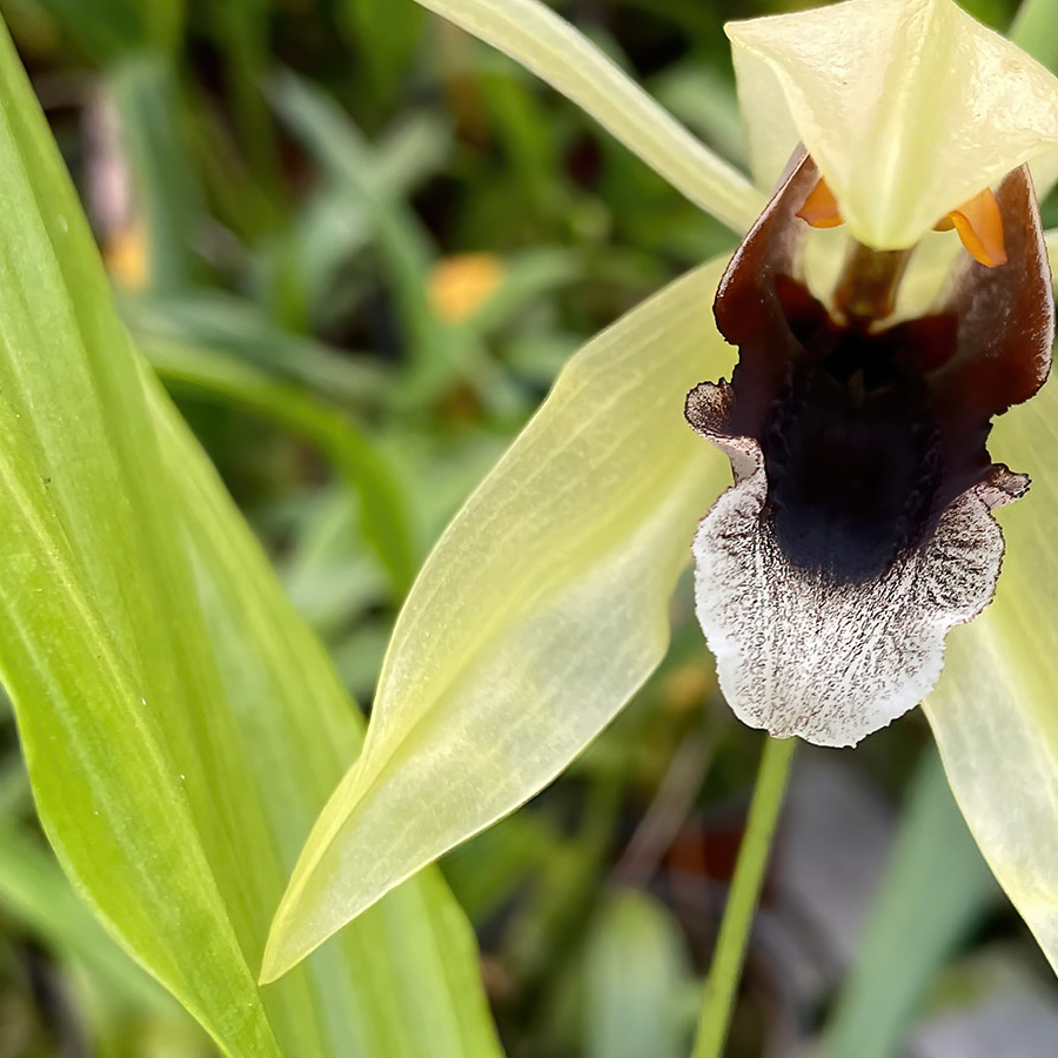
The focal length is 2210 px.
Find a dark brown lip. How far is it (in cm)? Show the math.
Location: (872, 383)
Edges: (774, 537), (1018, 168)
Size in the image = √((1018 - 774)² + (537 - 168)²) = 442 px
Physical size ≈ 2.1 cm
Depth = focal length × physical size / size in the image = 2210 × 2.1 / 442 = 10.5 cm
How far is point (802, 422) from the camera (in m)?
0.106
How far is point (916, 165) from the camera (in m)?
0.096
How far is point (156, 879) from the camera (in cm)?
8.4
